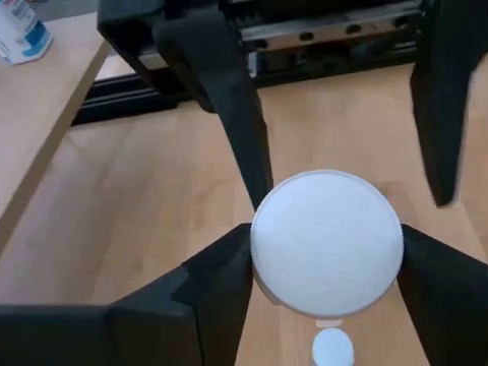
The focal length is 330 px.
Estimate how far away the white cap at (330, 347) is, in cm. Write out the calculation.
Physical span: about 2.5 cm
Edges: (312, 347), (352, 347)
Span in pixels = 352 - 312 = 40 px
Depth = focal length * physical span / span in pixels = 330 * 2.5 / 40 = 20.6 cm
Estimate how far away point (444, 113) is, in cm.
11.2
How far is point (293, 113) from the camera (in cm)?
44.3
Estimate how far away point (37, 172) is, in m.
0.235
